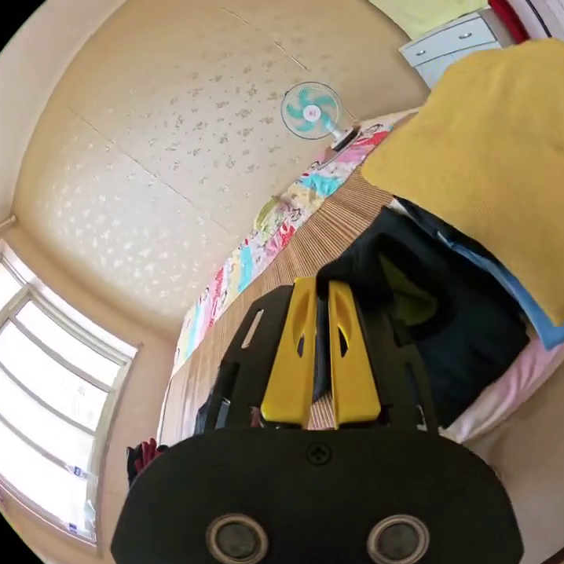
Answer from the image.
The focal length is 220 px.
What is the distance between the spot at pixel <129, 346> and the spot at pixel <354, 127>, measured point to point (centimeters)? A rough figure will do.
326 cm
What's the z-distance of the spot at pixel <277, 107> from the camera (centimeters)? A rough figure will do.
164 cm
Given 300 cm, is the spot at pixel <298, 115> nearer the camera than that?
yes
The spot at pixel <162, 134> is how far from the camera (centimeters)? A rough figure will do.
167 cm
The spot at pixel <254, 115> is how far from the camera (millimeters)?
1673 mm
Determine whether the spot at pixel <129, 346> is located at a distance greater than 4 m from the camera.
no
